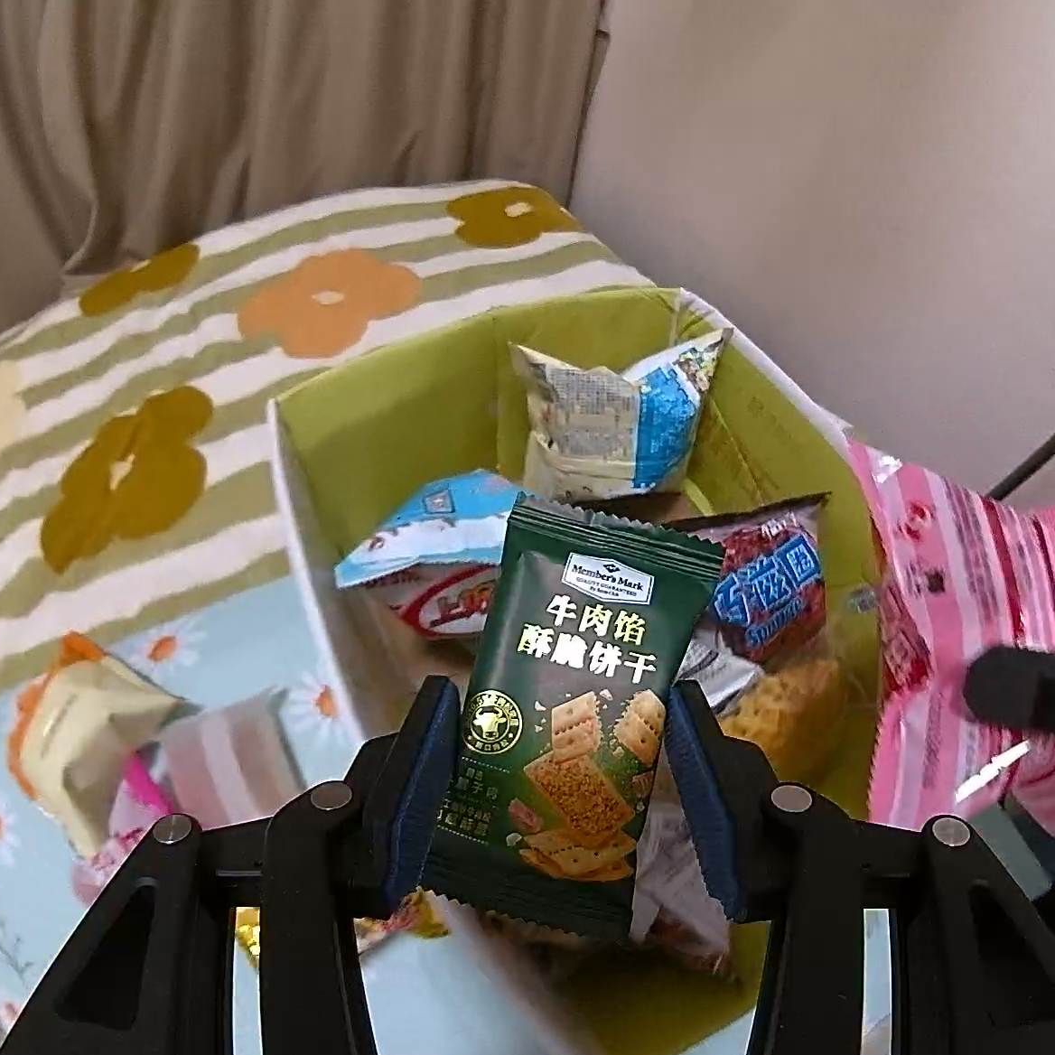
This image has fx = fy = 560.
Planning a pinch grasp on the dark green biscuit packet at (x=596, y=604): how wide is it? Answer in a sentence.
Measured across, the dark green biscuit packet at (x=596, y=604) comes to 4.4 centimetres.
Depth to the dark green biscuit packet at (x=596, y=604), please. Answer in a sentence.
Relative to the camera, the dark green biscuit packet at (x=596, y=604) sits at a depth of 12.6 centimetres.
